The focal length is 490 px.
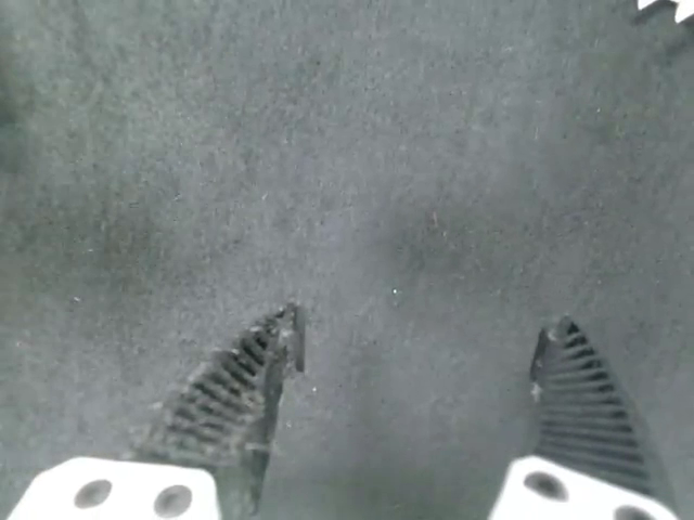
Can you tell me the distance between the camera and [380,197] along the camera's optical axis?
158 mm

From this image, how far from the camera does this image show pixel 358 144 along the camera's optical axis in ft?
0.505

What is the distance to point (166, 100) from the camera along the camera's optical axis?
0.147 meters

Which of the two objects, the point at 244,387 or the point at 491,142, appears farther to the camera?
the point at 491,142

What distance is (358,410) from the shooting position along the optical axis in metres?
0.175

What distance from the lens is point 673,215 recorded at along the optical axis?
6.60 inches

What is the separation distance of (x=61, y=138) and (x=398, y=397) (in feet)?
0.451

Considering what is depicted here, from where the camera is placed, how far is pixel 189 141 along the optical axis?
15.0cm

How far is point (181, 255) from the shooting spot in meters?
0.158

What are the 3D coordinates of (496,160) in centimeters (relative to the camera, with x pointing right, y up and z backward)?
(5.0, 3.0, -15.8)

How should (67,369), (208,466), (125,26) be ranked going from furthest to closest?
(67,369)
(125,26)
(208,466)

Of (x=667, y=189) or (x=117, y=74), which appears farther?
(x=667, y=189)

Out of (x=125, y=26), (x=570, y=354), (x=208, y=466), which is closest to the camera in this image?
(x=208, y=466)

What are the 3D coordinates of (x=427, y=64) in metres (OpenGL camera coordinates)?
(0.026, 0.057, -0.150)

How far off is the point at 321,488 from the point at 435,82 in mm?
146

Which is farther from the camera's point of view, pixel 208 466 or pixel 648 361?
pixel 648 361

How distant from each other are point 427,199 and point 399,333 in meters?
0.047

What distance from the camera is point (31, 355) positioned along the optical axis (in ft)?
0.530

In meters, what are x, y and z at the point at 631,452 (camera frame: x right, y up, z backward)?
(0.048, -0.033, -0.081)

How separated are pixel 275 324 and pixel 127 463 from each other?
0.153 ft

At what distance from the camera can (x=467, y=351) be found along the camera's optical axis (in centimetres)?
17.3

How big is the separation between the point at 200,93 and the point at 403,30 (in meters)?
0.064

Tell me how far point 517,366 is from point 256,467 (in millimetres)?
116
